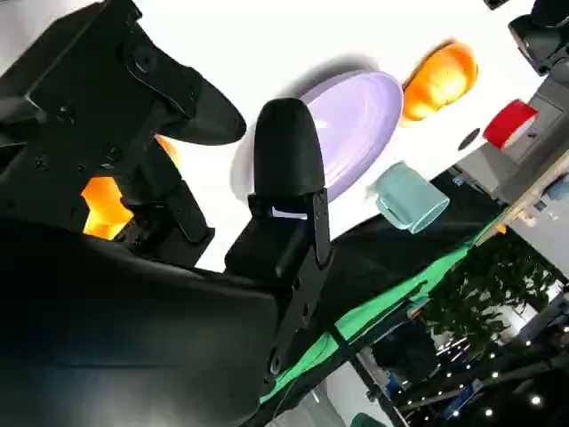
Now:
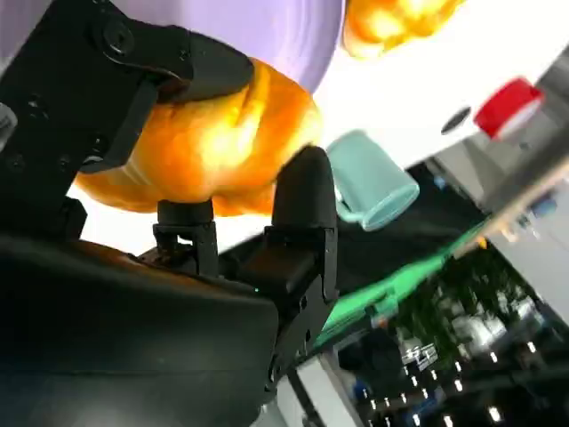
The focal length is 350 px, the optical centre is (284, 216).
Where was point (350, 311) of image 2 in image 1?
[389, 308]
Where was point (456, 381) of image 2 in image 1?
[491, 369]
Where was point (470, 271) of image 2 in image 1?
[494, 259]
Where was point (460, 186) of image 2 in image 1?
[476, 182]
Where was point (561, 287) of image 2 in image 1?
out of view
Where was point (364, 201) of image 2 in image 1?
[412, 216]
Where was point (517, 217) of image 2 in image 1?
[533, 201]
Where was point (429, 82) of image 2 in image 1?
[449, 121]
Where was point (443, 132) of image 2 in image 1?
[459, 149]
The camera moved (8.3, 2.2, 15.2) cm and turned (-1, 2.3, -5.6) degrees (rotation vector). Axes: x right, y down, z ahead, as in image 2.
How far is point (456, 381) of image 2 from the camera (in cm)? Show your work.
Match in image 1: (491, 369)
Lens distortion: small
Without the rotation = (491, 369) rotated by (1, -2.3, 5.6) degrees = (456, 377)
Disparity in y = 377 - 381 = -4 px, too small to triangulate
Estimated depth ≈ 401.8 cm
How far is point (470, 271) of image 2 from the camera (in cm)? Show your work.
Match in image 1: (494, 259)
Lens distortion: small
Without the rotation = (494, 259) rotated by (1, -2.3, 5.6) degrees = (470, 271)
Disparity in x = 470 - 470 = 0 px, too small to triangulate
Estimated depth ≈ 361.7 cm
